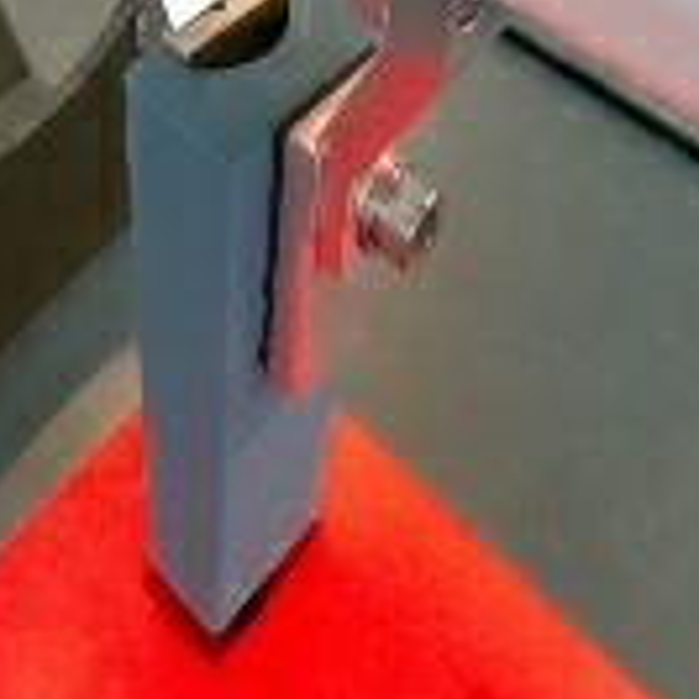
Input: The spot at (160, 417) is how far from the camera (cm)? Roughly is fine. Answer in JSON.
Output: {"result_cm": 16}
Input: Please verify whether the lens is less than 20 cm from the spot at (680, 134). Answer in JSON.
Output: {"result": false}
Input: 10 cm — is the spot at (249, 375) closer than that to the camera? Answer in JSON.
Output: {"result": false}
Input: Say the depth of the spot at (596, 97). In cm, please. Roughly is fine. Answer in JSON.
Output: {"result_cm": 40}
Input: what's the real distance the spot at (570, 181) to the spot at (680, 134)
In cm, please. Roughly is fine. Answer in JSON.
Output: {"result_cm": 6}
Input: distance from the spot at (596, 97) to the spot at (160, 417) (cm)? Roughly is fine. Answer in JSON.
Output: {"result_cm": 30}
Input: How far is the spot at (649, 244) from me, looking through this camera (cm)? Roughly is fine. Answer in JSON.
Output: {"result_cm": 36}
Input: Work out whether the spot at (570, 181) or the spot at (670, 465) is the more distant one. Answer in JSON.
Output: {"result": "spot at (570, 181)"}
